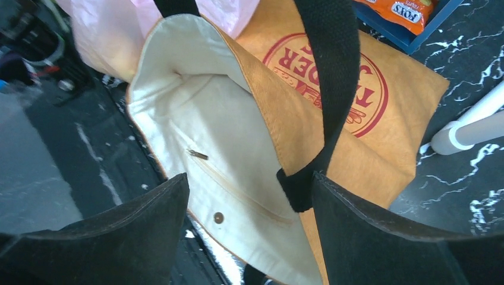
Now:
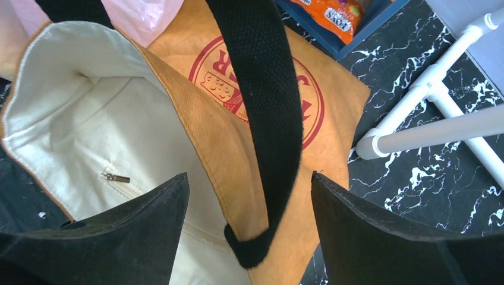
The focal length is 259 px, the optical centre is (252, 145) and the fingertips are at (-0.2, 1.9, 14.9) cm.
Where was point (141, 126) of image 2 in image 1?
[218, 115]
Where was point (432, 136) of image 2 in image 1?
out of view
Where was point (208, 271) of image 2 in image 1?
[270, 243]
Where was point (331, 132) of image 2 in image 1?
[396, 118]
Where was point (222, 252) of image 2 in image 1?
[283, 228]
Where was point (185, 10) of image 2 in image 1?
[256, 19]
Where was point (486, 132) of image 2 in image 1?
out of view
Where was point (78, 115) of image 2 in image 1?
[173, 102]
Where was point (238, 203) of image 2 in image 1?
[292, 154]
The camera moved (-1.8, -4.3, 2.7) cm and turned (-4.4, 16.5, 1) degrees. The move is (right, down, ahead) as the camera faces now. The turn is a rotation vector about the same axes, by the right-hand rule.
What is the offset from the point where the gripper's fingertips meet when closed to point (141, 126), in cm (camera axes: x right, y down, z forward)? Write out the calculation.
Same point in image 1: (218, 115)
Lens distortion: small
Without the rotation = (218, 115) rotated by (4.4, -16.5, -1) degrees = (135, 92)
Parallax in y = 92 - 126 = -34 px
Pixels from centre = 92 - 145 = -53 px
Depth = (focal length · move down - pixels from centre · move ahead) / parallax = (259 · (-4.3) - (-53) · 2.7) / (-34) = (-1113.7 - (-143.1)) / (-34) = -970.6 / (-34) = 28.5 cm
Right of the camera = (x - centre x) · depth / focal length = (141 - 252) · 28.5 / 259 = -12.2 cm
Down from the camera = (y - centre y) · depth / focal length = (126 - 145) · 28.5 / 259 = -2.1 cm
Offset = (right, down, depth) - fingertips = (-12.2, -2.1, 28.5) - (-0.2, 1.9, 14.9) = (-12.0, -4.0, 13.6) cm
Between the fingers? no
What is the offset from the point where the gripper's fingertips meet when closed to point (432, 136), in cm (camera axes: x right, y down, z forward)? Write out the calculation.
Same point in image 1: out of view, so can't triangulate
Estimated depth ≈ 28.3 cm
Right of the camera ≈ 20.0 cm
Down from the camera ≈ -0.9 cm
Offset = (right, down, depth) - fingertips = (20.0, -0.9, 28.3) - (-0.2, 1.9, 14.9) = (20.2, -2.8, 13.4) cm
Between the fingers? no
